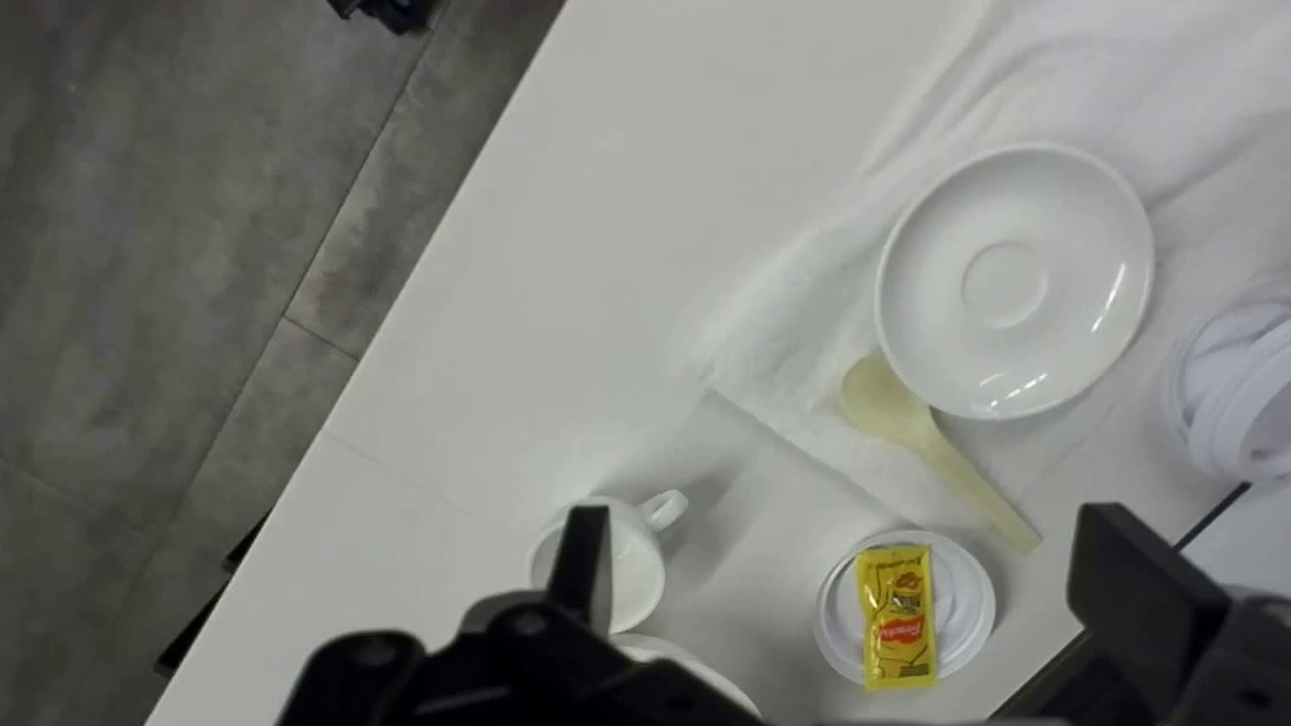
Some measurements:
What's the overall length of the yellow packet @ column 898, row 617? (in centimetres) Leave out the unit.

7.5

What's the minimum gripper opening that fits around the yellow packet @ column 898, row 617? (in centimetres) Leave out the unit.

3.5

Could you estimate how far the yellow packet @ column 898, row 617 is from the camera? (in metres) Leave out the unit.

0.439

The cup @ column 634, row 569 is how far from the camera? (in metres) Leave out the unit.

0.414

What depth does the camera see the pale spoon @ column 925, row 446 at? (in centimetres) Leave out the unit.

40.7

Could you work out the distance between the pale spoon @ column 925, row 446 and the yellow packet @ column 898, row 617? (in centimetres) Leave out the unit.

9.3

